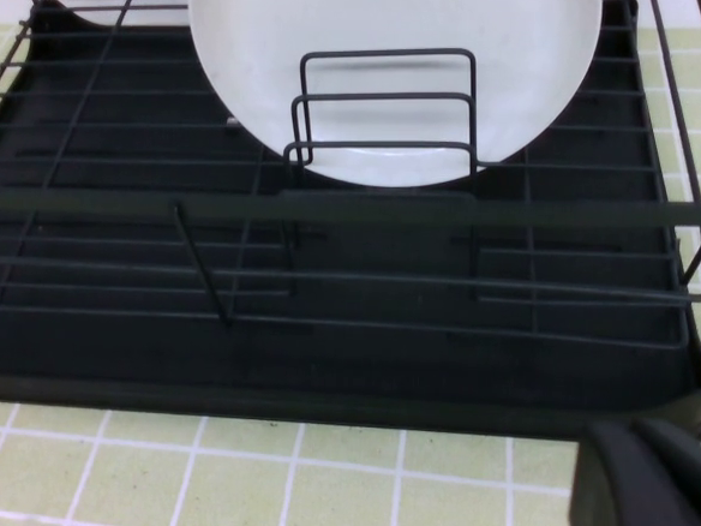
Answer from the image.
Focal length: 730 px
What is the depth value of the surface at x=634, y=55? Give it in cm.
42.5 cm
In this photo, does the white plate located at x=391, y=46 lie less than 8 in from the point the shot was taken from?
no
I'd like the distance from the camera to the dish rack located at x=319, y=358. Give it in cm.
34.0 cm
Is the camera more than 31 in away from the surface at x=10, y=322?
no
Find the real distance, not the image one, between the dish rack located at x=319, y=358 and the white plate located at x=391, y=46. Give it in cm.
15.4 cm
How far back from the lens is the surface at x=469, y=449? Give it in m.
0.318 m
